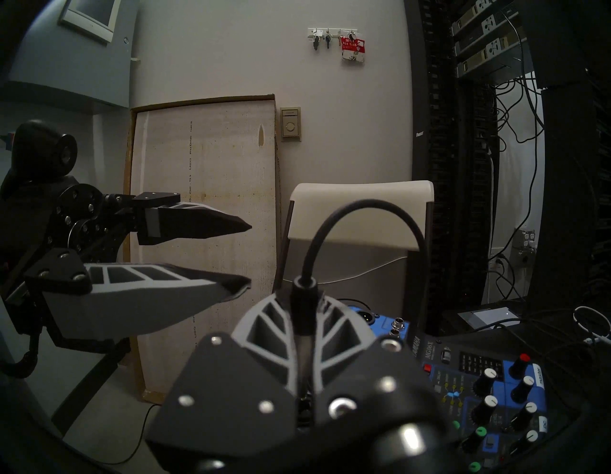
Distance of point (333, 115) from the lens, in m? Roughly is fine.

0.96 metres from the camera.

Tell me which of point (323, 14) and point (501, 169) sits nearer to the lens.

Going with point (323, 14).

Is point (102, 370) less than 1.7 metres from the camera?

Yep.

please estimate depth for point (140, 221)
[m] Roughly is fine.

0.17 metres, roughly.

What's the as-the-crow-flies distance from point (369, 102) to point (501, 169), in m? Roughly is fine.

Somewhere around 0.75 metres.

